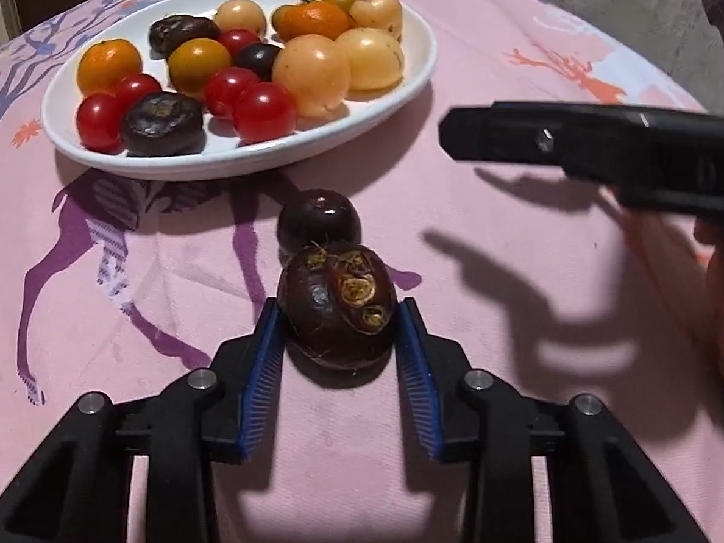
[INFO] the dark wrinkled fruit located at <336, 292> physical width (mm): 35
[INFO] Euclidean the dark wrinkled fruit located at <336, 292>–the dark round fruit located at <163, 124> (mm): 116
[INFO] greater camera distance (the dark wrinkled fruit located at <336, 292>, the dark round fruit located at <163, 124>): dark round fruit
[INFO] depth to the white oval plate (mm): 133
